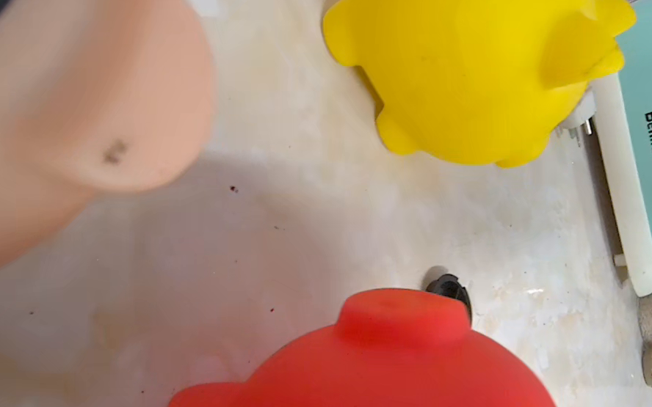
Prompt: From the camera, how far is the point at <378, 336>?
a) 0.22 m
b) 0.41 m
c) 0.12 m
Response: c)

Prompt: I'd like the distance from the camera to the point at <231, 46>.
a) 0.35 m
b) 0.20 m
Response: b)

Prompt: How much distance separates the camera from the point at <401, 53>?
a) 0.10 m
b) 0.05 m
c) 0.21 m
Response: c)

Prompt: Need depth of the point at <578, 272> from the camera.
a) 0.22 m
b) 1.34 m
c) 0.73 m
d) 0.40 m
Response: d)

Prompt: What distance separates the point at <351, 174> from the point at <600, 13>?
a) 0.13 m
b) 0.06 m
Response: a)

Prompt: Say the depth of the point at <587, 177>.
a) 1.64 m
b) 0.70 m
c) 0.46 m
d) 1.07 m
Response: c)

